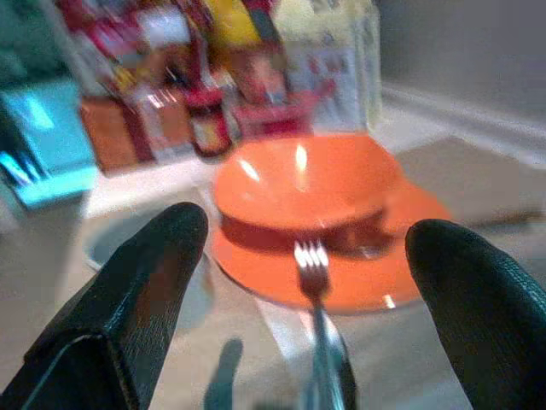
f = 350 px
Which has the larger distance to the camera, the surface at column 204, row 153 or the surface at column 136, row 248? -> surface at column 204, row 153
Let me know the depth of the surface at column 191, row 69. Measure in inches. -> 21.8
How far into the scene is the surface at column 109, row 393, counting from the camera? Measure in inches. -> 2.4
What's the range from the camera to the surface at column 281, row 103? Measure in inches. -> 20.4
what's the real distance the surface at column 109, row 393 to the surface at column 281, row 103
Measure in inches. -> 19.5
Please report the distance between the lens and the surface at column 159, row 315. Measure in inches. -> 2.9
